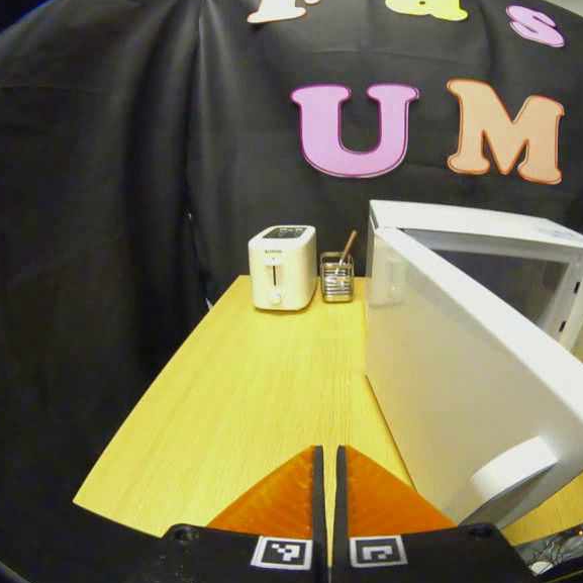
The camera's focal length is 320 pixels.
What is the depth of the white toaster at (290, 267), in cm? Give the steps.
True size: about 13.0 cm
Opposite edges: (249, 269), (315, 266)
Size in the image = sqrt((315 - 249)^2 + (269 - 266)^2) = 66 px
Distance from the camera = focal length * true size / size in the image = 320 * 13.0 / 66 = 63.0 cm
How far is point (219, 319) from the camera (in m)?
0.62
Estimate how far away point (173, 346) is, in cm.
80.3
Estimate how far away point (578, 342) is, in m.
0.40
